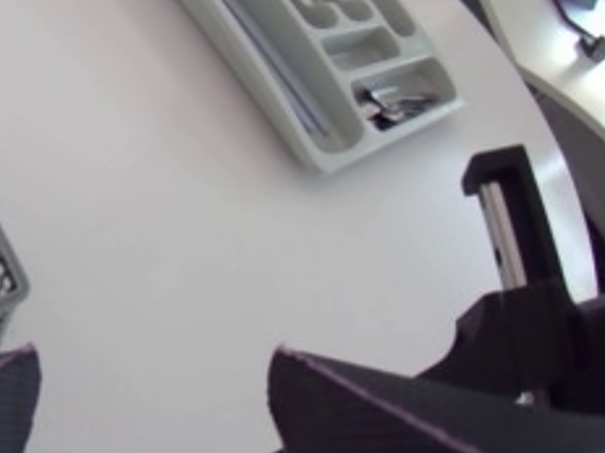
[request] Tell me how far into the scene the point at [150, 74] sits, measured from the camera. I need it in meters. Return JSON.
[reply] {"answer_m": 0.477}
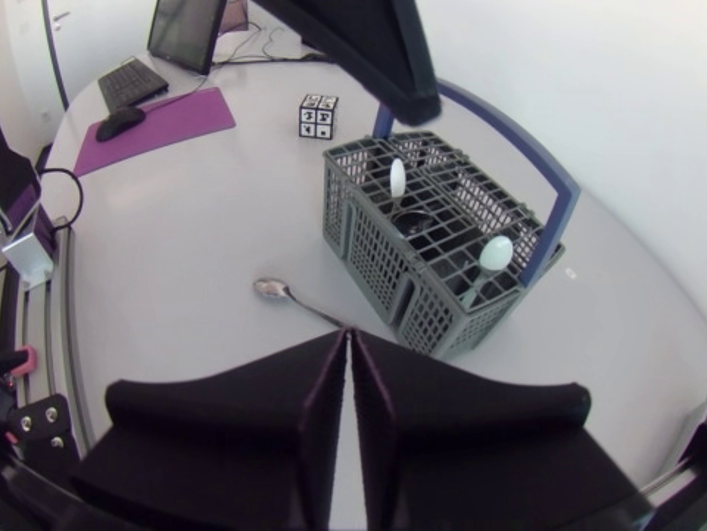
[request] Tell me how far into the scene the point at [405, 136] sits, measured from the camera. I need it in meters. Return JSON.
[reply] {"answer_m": 0.359}
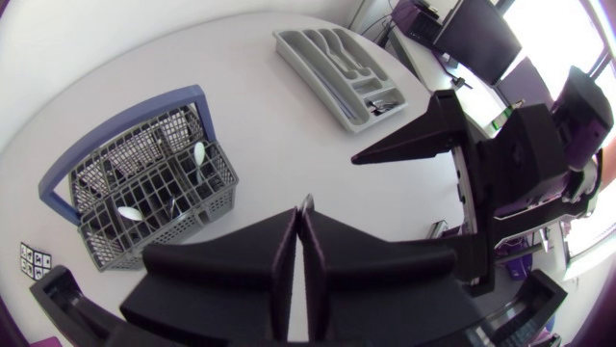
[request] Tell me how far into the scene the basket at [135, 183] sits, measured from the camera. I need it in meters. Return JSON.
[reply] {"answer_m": 0.204}
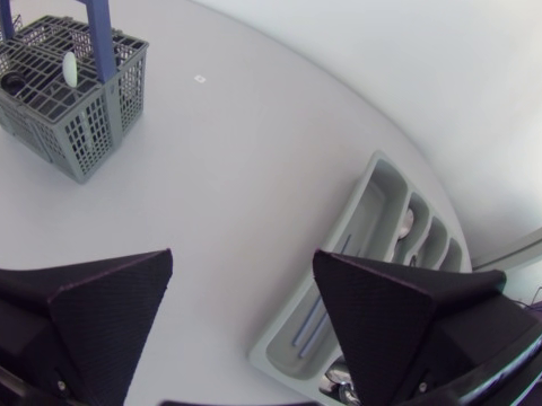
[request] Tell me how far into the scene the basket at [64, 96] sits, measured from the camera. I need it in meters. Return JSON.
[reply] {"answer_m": 0.160}
